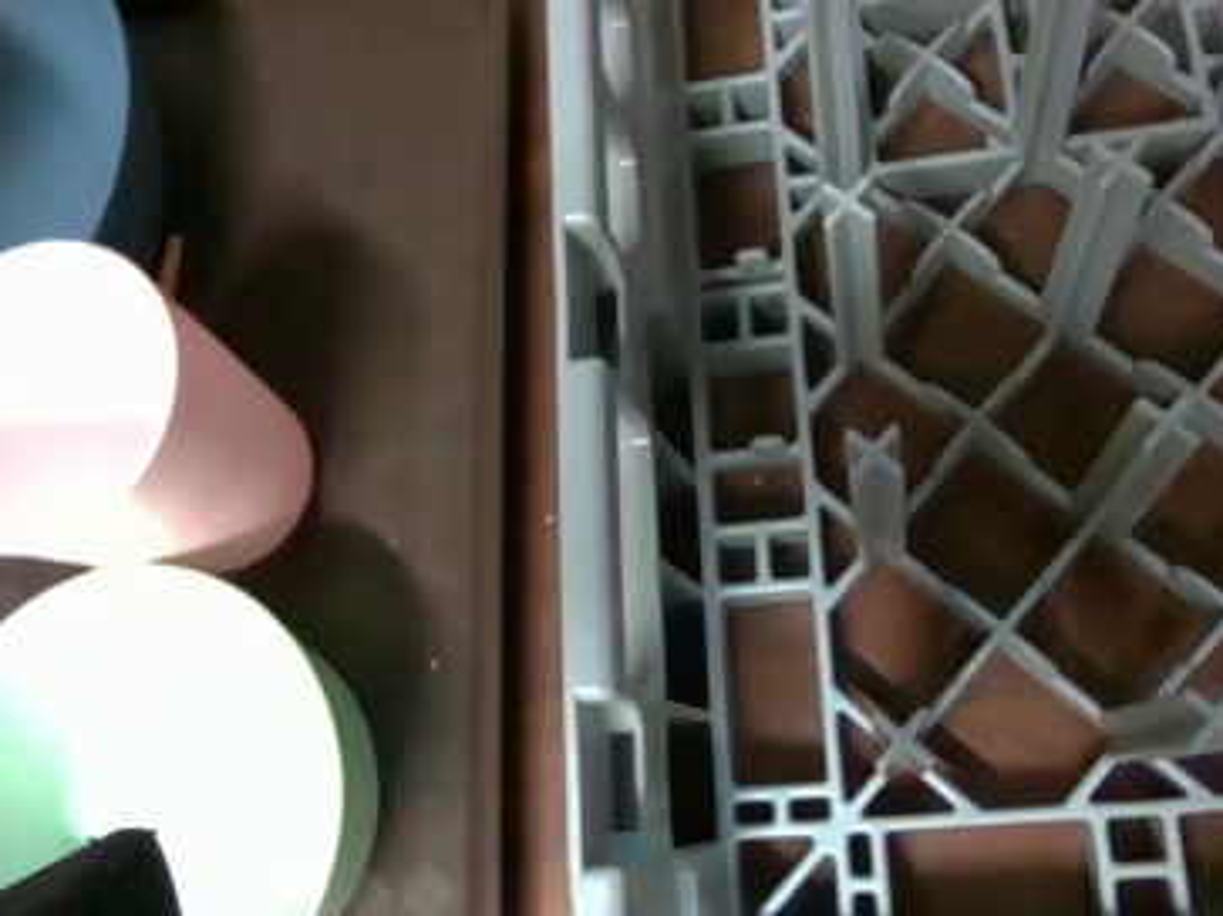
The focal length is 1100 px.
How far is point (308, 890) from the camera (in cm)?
29.0
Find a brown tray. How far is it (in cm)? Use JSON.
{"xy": [315, 31], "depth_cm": 36.7}
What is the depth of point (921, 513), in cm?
29.0
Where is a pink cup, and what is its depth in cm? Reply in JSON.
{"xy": [99, 446], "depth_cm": 28.7}
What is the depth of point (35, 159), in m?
0.368
